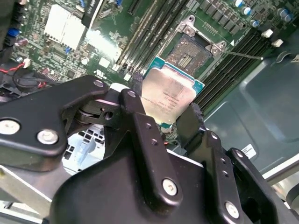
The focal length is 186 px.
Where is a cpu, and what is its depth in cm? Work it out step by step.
Position in the image: (170, 91)
Opposite edges: (144, 75), (185, 109)
Size in the image = sqrt((185 - 144)^2 + (109 - 75)^2) = 53 px
True size: about 4.4 cm
Depth = focal length * true size / size in the image = 186 * 4.4 / 53 = 15.4 cm
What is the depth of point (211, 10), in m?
0.22
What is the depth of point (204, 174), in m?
0.09
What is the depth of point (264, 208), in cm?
8.4
